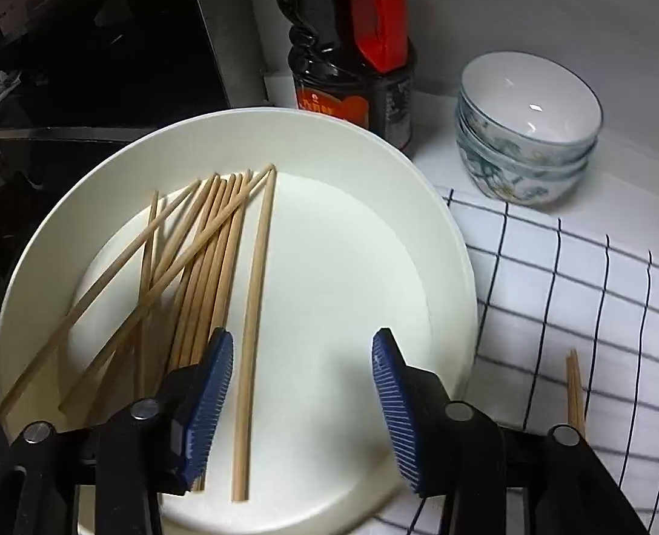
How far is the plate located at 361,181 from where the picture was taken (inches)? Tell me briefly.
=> 9.9 inches.
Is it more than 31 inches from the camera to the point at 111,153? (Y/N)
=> N
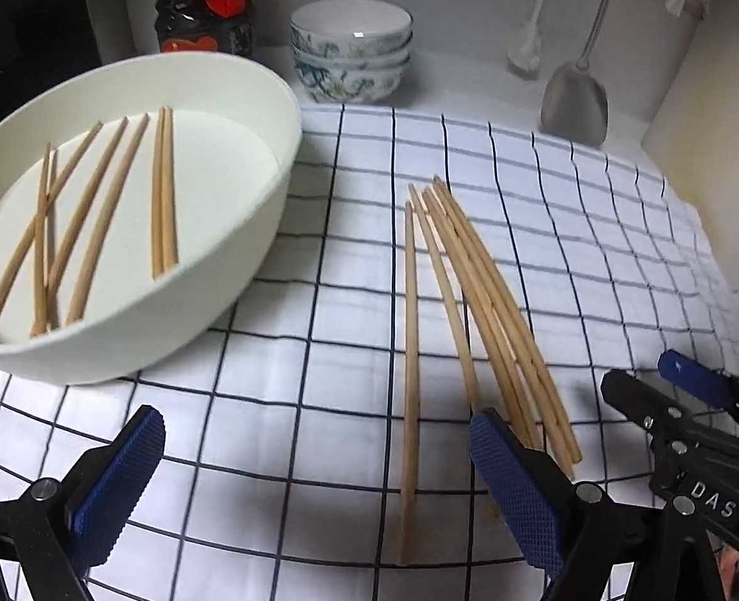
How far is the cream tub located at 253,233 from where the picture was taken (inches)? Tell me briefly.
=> 6.7 inches.
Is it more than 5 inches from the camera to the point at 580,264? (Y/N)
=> Y
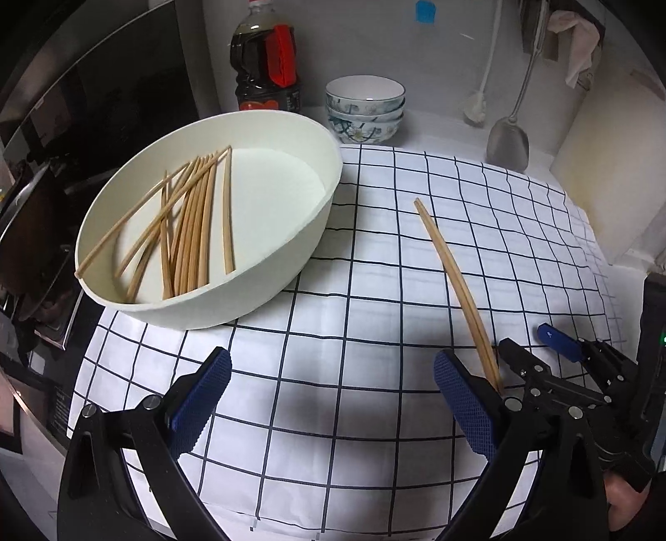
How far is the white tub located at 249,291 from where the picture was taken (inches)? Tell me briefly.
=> 6.4 inches.
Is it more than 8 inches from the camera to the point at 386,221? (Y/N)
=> Y
